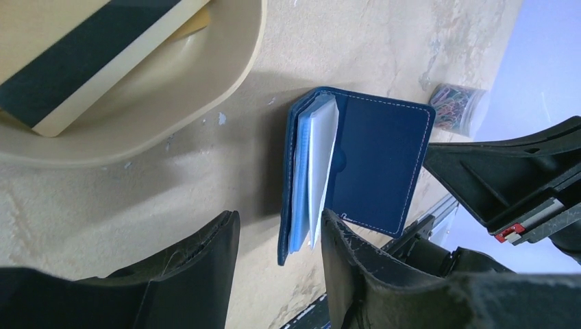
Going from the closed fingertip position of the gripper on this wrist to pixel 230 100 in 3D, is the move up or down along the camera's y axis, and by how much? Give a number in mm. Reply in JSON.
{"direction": "up", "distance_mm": 62}

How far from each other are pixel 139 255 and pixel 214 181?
2.21 inches

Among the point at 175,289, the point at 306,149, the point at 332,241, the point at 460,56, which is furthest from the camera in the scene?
the point at 460,56

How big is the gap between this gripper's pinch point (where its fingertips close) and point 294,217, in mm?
32

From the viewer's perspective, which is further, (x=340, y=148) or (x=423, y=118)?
(x=340, y=148)

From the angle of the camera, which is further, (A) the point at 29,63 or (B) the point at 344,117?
(B) the point at 344,117

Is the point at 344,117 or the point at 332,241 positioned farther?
the point at 344,117

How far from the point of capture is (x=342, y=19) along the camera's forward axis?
20.5 centimetres

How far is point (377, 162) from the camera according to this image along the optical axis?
0.689 ft

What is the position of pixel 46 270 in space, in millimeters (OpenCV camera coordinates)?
(-109, 45, 127)

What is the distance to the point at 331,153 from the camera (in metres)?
0.203

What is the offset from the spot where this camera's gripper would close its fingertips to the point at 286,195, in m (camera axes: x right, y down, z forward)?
(0.002, -0.009, 0.025)

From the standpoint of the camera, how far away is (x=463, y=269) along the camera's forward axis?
1.415ft

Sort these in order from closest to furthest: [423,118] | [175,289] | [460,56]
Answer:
[175,289], [423,118], [460,56]

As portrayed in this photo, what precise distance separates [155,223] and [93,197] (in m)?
0.035

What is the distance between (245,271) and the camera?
229mm

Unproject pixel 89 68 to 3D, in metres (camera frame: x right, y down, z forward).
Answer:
(-0.067, -0.032, 0.095)

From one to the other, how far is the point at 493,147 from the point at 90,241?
27.3cm

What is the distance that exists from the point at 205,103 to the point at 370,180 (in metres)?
0.145

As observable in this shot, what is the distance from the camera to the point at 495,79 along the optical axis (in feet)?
1.928

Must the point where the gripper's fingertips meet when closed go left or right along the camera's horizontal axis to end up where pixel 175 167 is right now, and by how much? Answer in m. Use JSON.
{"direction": "left", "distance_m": 0.055}

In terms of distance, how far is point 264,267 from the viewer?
0.807 ft

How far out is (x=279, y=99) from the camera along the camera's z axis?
0.190m

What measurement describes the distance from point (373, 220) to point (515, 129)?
552mm

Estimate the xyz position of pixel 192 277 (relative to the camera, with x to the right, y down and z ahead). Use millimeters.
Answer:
(-27, 29, 78)

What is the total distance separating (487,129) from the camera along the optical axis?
63.3cm
